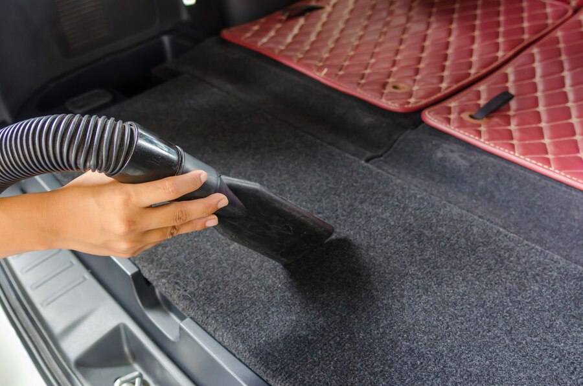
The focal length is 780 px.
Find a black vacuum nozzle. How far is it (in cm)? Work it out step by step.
Position in the image: (243, 205)
Edge pixels: (135, 149), (315, 246)
Apparent size = √((315 − 135)² + (246 − 149)²) = 204 px
Physical size ≈ 25.0 cm
Distance = focal length × physical size / apparent size = 780 × 25.0 / 204 = 95.6 cm
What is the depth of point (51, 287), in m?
1.01
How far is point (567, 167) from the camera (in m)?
1.12
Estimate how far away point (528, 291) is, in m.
0.97
